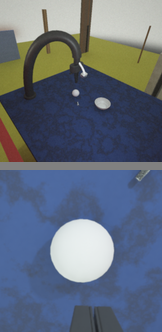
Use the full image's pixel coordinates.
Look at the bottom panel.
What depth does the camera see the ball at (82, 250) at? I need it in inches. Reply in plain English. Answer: Along the camera's viewing axis, the ball at (82, 250) is 6.1 inches out.
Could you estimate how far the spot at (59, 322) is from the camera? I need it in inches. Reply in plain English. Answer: The range from the camera to the spot at (59, 322) is 9.4 inches.
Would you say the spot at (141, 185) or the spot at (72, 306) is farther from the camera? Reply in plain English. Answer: In terms of distance to the camera, between the spot at (141, 185) and the spot at (72, 306) the larger belongs to the spot at (72, 306).
